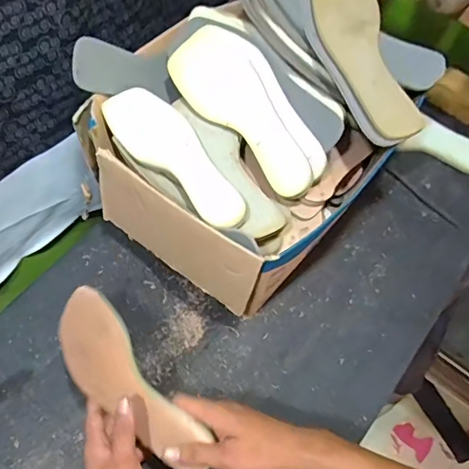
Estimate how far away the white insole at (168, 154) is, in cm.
57.0
